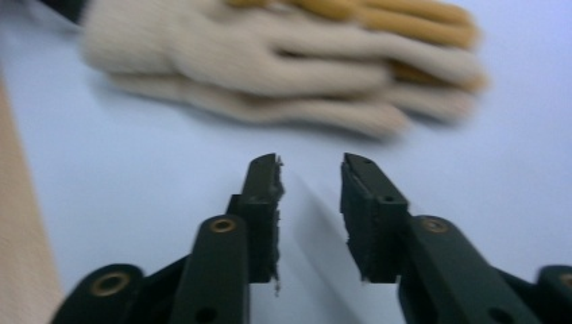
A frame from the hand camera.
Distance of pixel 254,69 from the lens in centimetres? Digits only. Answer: 12.6
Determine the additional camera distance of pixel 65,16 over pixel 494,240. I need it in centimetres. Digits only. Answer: 5.5
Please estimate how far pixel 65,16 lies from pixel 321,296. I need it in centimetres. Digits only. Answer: 21.1
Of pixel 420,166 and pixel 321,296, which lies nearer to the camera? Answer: pixel 321,296
